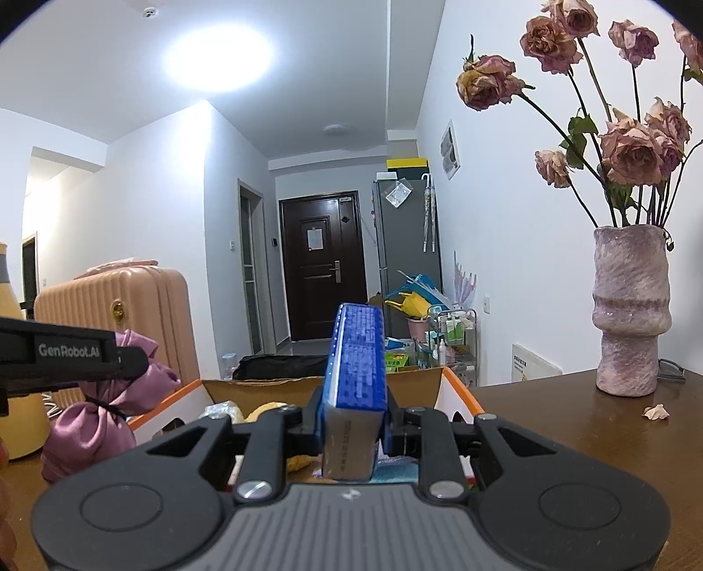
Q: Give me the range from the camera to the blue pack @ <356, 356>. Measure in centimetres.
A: 13.4 centimetres
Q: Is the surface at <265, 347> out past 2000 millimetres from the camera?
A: yes
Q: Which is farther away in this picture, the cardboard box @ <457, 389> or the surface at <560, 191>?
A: the surface at <560, 191>
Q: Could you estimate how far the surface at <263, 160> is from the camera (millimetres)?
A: 4094 millimetres
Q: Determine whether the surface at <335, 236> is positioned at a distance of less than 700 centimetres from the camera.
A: yes
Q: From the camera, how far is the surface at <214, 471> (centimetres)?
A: 7.4 centimetres
